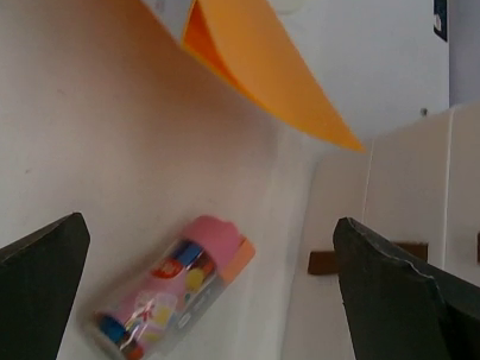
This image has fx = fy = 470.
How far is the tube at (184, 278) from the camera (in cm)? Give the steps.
True size ≈ 12.9 cm
Endpoints: (106, 352), (237, 229)
Apparent size = √((237 - 106)² + (352 - 229)²) = 180 px
Depth = focal length × true size / apparent size = 470 × 12.9 / 180 = 33.7 cm
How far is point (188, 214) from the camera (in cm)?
38.9
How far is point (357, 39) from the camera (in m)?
0.576
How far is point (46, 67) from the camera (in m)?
0.350
